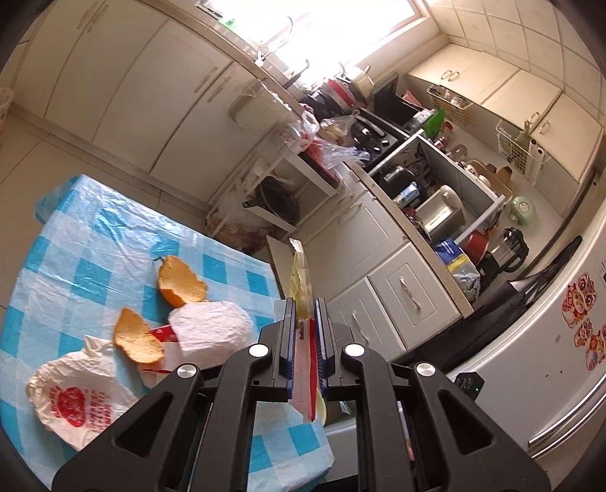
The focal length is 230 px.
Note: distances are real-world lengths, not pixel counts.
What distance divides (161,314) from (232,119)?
897 millimetres

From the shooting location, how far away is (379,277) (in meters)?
0.83

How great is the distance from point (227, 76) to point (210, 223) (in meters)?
0.69

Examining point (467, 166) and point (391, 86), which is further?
point (391, 86)

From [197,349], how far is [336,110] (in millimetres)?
1442

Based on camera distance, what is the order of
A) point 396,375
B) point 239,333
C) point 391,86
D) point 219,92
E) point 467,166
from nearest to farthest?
point 396,375
point 239,333
point 219,92
point 467,166
point 391,86

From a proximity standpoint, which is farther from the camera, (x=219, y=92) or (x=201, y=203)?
(x=201, y=203)

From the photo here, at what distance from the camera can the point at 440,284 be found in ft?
2.22

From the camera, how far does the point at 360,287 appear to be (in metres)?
0.88

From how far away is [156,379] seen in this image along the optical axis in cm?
20.1

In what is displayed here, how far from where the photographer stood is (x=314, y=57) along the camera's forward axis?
122.8 cm

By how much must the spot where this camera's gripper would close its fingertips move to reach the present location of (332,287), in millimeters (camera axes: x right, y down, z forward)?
(129, 141, 828)

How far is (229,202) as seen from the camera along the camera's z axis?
1.02 metres

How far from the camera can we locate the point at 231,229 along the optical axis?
106.3 cm

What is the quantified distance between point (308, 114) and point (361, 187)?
1.342 ft

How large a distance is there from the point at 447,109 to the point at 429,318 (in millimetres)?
1324

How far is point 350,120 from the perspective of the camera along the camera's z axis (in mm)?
1200

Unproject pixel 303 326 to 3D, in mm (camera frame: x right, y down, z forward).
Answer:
(1, 42, 115)

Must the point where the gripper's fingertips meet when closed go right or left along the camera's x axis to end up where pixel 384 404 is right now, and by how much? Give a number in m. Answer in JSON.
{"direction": "right", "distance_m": 0.023}

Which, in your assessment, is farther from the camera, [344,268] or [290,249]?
[290,249]

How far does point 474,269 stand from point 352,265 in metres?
0.49

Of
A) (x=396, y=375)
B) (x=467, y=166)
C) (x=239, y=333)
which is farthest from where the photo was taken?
(x=467, y=166)

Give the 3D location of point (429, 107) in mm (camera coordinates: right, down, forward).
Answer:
(934, -1013, 1298)

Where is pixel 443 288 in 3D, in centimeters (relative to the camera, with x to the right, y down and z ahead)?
(47.1, 14.3, 66.4)

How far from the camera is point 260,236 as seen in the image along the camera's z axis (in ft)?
3.85

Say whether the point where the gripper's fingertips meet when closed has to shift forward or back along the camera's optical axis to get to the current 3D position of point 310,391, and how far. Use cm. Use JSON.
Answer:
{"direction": "back", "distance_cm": 3.2}

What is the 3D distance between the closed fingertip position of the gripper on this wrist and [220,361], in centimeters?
19.5
